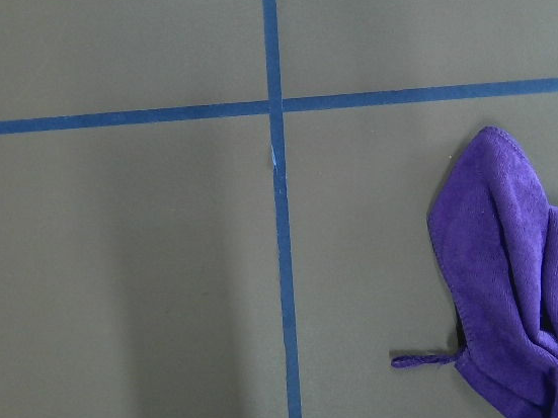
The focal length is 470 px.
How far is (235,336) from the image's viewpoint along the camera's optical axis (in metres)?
0.36

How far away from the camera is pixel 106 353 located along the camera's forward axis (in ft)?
1.20

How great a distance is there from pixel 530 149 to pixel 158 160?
0.912 feet

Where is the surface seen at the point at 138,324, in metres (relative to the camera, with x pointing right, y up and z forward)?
(-0.109, -0.090, 0.363)

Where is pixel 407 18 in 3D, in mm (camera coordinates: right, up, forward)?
(94, 140, 345)

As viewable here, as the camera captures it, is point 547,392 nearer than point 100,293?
Yes

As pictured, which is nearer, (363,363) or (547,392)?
(547,392)

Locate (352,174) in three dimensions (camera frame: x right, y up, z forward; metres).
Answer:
(0.055, 0.026, 0.352)

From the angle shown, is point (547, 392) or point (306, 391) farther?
point (306, 391)

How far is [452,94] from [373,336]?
19.0 centimetres

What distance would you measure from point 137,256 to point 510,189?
10.81 inches

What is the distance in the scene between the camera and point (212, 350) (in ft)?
1.19

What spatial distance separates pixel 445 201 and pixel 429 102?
0.244 ft

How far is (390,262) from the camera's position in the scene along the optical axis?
355 mm

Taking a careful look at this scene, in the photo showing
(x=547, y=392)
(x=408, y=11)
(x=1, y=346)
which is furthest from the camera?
(x=1, y=346)

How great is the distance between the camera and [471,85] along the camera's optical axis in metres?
0.35

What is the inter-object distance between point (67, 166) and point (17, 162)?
0.130 feet

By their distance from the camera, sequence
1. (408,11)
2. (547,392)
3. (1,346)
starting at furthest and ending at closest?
(1,346), (408,11), (547,392)

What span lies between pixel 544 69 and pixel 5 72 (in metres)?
0.41

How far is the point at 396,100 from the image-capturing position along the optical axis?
0.35m

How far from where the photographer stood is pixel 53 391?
36.7 centimetres

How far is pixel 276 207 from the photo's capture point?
1.163ft

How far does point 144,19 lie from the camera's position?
352 mm
